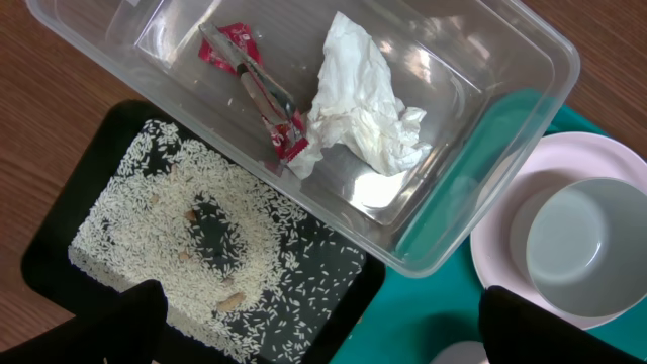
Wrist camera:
Q1. the pale pink plate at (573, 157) less than 25 cm from the end effector fingertips
True or false?
A1. False

Q2. The black tray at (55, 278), left or right of the fingertips, and how much? Answer in centimetres.
A2. Left by 25.9 cm

Q3. Ignoring left-right and up-down, how far ahead of the fingers along the tool axis is the black tray? Answer in centimetres.
A3. 16.8 cm

